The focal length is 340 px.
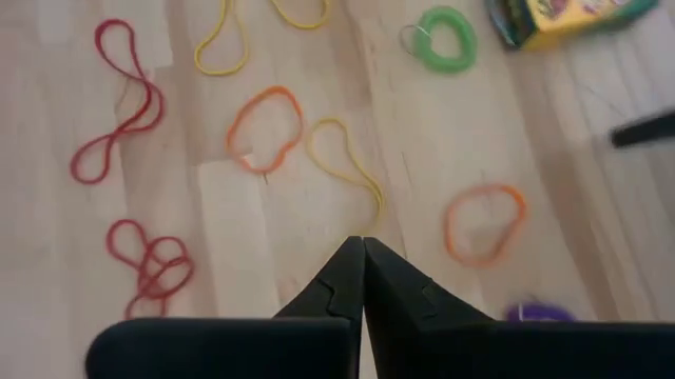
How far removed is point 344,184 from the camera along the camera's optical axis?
0.801 ft

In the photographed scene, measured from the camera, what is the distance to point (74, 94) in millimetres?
245

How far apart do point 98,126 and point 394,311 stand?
0.26 metres

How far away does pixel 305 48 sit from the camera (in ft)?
0.84

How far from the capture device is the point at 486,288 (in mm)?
238

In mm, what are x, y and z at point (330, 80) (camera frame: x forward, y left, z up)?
(255, 3, 83)

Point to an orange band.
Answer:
(264, 128)

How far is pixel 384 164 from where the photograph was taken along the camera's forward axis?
247mm

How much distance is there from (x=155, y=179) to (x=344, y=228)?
137 millimetres

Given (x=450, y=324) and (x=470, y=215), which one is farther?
(x=470, y=215)

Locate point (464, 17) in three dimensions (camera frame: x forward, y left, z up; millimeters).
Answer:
(265, -102, 137)

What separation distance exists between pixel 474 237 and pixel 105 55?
11.81 inches

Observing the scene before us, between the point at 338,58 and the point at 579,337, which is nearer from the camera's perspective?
the point at 579,337

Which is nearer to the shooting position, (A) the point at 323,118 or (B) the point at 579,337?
(B) the point at 579,337

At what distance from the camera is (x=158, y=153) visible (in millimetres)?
242

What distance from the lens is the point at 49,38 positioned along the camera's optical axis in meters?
0.25

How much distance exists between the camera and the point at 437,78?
258 millimetres

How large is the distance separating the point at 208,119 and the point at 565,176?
267 mm
